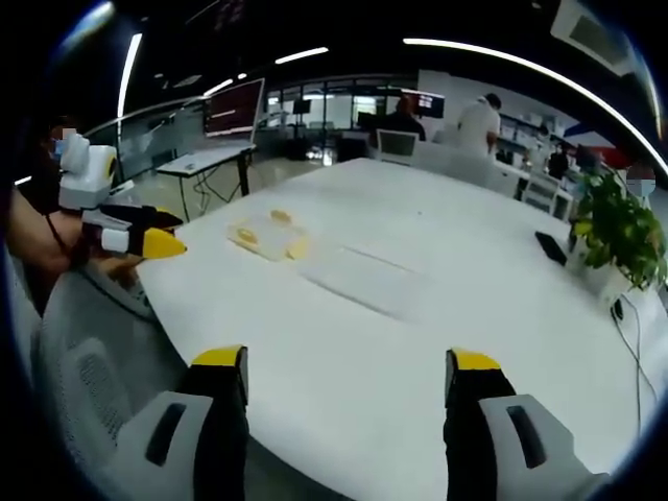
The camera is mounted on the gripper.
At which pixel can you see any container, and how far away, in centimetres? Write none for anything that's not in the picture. (269, 238), 43.1 cm
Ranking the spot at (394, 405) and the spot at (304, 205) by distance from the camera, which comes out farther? the spot at (304, 205)
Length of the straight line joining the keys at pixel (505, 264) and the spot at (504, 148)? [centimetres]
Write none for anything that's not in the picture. none
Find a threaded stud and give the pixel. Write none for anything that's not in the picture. none
